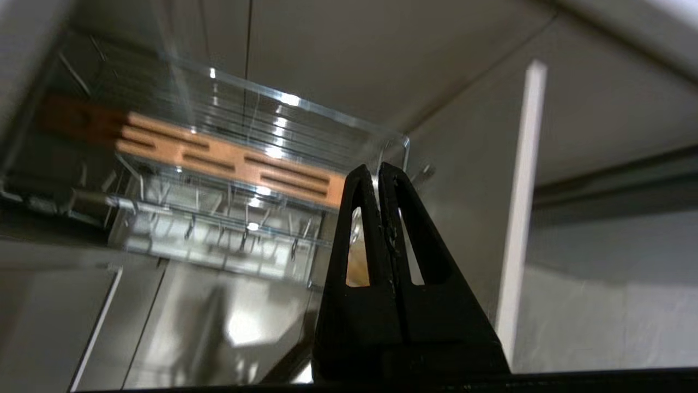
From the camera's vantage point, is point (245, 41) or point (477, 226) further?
point (245, 41)

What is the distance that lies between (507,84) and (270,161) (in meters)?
0.286

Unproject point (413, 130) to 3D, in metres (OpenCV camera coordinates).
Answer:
(0.123, -0.131, 0.639)

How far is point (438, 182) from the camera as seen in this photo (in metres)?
0.469

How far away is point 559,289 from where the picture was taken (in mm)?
857

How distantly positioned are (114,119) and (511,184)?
1.402ft

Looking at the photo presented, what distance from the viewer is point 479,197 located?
365 millimetres

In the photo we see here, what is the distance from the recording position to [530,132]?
1.085 ft

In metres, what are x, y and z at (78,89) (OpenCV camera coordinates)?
(-0.309, -0.131, 0.405)

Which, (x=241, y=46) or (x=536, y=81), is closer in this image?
(x=536, y=81)

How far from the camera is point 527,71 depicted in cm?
35.6

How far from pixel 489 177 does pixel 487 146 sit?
0.136 ft

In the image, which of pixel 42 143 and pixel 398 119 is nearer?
pixel 42 143

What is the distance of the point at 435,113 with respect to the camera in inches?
22.50

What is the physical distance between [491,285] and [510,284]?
0.016 meters

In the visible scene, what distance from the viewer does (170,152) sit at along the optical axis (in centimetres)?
40.0

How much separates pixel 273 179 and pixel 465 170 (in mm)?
229

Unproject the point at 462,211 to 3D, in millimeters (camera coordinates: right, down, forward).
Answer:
(127, 10, 385)

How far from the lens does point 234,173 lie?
415mm

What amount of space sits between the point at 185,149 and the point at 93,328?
28.5cm

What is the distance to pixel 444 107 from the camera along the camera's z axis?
0.550 meters
